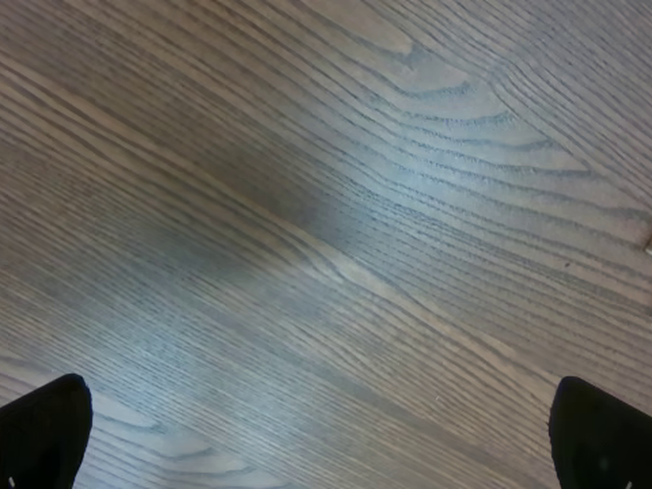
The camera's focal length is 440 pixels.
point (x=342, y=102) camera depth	0.248 metres
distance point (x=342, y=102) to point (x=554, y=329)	0.202 metres
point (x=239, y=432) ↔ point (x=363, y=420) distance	0.084 metres
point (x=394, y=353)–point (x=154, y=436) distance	0.169 metres
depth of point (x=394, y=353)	0.288 metres
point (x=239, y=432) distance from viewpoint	0.294 metres
